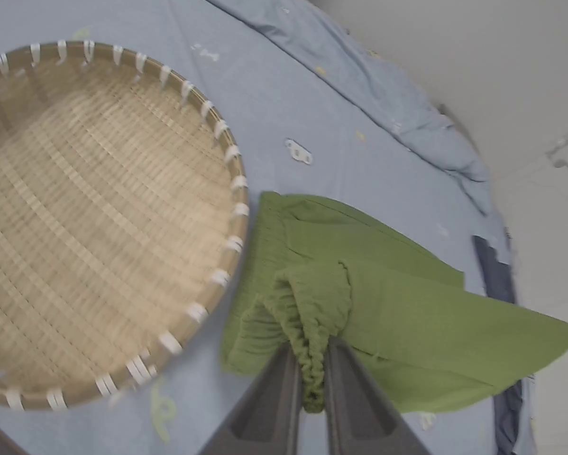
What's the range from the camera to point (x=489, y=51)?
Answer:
approximately 917 millimeters
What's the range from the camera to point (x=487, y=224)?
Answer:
approximately 776 millimeters
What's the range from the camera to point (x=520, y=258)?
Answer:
approximately 793 millimeters
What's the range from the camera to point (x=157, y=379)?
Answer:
approximately 166 millimeters
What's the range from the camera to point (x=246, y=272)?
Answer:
approximately 230 millimeters
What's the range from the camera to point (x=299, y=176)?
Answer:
approximately 332 millimeters
